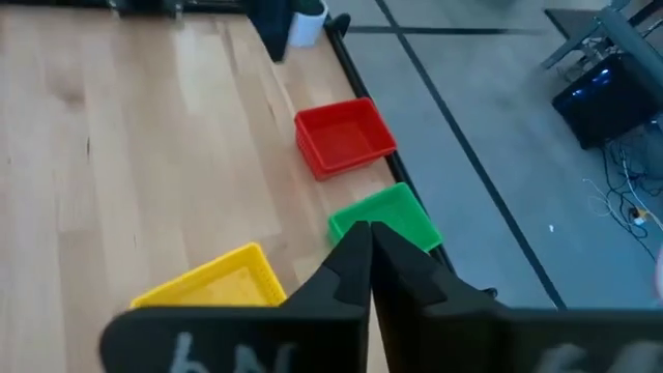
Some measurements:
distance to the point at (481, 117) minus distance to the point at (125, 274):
1.72 m.
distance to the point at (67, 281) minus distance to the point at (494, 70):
-2.05 m.
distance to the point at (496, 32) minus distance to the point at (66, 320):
2.35 m.
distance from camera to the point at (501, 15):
2.92 m.
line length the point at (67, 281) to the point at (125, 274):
0.06 m.
